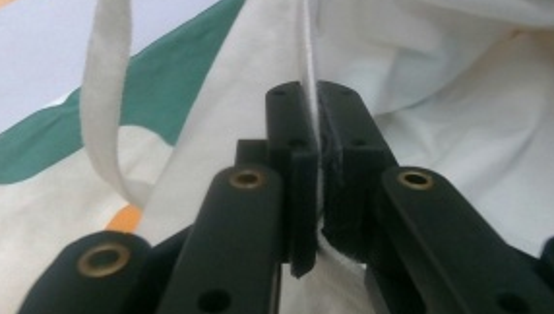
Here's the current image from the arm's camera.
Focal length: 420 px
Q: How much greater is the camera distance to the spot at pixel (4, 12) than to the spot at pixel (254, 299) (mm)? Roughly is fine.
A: That's about 288 mm.
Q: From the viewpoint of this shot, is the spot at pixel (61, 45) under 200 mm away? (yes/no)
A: no
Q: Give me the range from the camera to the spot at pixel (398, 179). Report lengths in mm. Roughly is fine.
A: Its depth is about 81 mm.
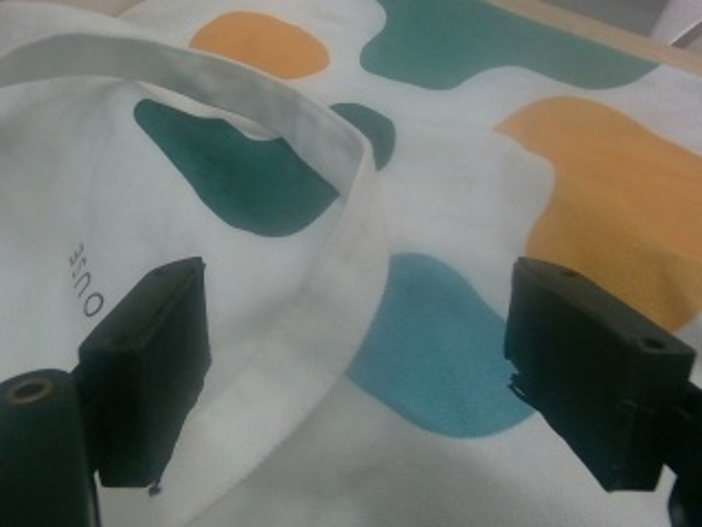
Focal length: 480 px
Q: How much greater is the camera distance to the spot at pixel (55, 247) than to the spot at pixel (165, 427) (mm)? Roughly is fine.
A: That's about 107 mm.
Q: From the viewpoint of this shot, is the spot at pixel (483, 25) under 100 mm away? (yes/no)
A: no
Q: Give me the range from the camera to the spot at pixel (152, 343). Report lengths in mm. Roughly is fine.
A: Its depth is about 69 mm.
